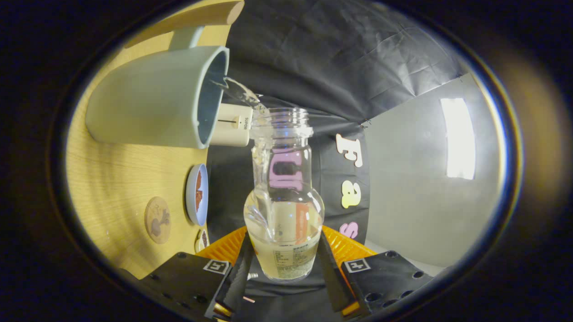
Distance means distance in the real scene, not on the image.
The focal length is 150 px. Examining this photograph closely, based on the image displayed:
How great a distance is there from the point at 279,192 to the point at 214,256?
73mm

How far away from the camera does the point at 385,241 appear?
4.530 ft

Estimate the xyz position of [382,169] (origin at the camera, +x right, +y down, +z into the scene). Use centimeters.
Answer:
(124.6, 10.9, 165.9)

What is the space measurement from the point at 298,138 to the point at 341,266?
95 millimetres

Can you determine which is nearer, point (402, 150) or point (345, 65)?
point (345, 65)

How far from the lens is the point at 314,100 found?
0.980 metres

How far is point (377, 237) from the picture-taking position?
4.930ft

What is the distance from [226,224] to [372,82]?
5.019 ft

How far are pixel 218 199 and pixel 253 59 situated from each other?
911mm

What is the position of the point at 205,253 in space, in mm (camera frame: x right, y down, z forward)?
(-59, 76, 75)

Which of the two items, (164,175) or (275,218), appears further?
(164,175)

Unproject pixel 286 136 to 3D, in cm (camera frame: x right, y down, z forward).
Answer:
(0.0, -1.6, 8.8)

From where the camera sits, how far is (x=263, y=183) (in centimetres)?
9.6

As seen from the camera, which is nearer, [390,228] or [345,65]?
[345,65]

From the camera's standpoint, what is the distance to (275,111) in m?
0.086

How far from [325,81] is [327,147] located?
0.584 m

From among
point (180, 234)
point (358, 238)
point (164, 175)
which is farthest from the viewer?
point (358, 238)

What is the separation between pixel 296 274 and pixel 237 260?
74mm

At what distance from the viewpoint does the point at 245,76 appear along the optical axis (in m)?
0.707

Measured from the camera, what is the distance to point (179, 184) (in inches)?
10.51

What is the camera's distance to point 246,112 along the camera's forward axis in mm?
426

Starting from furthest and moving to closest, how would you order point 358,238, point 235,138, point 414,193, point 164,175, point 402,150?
point 402,150 → point 414,193 → point 358,238 → point 235,138 → point 164,175

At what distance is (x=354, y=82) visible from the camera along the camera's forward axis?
86.7 cm
